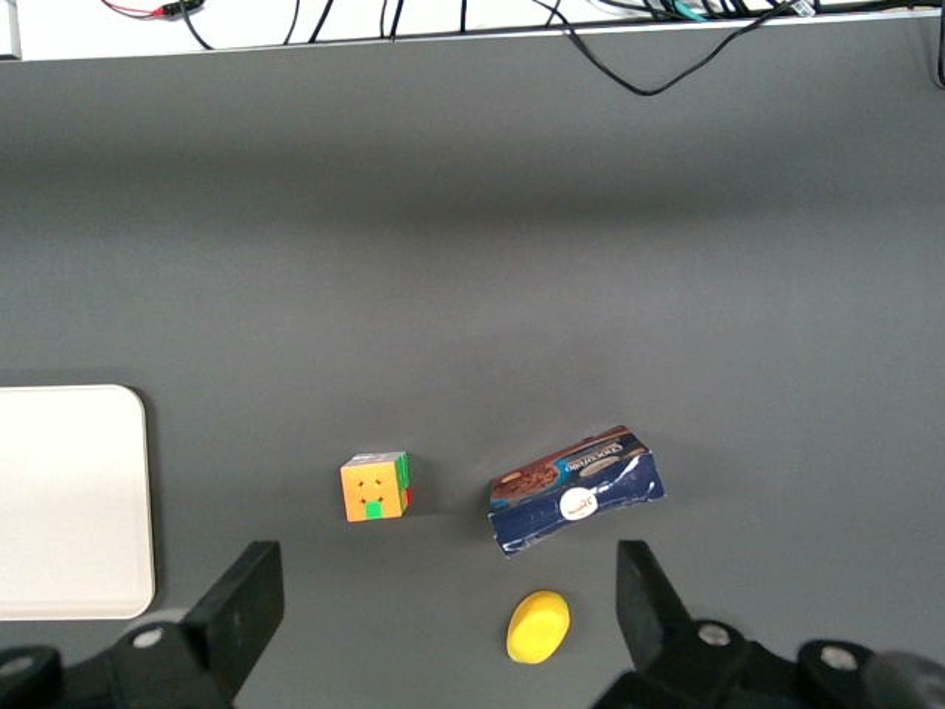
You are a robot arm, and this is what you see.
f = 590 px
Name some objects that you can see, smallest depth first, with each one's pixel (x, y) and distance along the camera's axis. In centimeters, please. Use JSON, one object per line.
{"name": "blue cookie box", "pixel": [519, 525], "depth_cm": 52.3}
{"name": "rubik's cube", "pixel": [375, 486], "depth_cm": 56.9}
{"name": "yellow lemon", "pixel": [539, 624], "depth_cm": 60.6}

